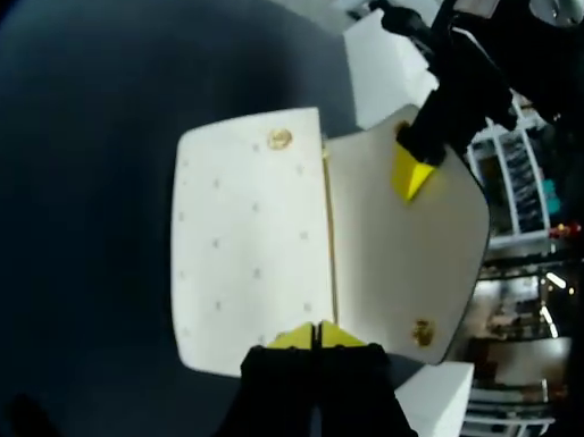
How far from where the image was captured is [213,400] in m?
0.204

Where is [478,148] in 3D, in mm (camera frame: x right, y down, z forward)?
(2267, -920, 2233)

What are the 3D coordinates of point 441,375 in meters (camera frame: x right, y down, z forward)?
(0.372, 0.398, 0.430)

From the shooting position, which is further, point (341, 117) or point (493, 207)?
point (493, 207)

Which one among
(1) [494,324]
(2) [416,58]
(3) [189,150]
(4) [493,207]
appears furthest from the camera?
(1) [494,324]

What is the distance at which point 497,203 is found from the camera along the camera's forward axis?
1.975 m

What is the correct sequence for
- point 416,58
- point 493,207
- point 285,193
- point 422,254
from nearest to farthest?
point 422,254 → point 285,193 → point 416,58 → point 493,207

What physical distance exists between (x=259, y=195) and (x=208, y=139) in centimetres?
8.5

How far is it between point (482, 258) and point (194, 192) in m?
0.224

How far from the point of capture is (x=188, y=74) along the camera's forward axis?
0.850ft

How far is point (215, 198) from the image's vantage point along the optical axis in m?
0.201

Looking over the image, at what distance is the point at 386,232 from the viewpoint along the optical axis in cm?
16.6

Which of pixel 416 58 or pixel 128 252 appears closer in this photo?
pixel 128 252

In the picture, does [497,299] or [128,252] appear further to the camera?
[497,299]

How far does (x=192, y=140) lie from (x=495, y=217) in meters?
2.900

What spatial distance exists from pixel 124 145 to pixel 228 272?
17.8 centimetres

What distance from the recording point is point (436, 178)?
0.133m

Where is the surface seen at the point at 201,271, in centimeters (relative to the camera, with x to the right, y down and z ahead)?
(-7.7, 4.4, 19.0)

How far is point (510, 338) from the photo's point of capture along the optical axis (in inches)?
90.83

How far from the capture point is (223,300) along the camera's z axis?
0.181 m

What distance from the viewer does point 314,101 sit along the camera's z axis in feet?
1.312

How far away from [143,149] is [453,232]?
0.286 m

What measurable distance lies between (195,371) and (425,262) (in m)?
0.242
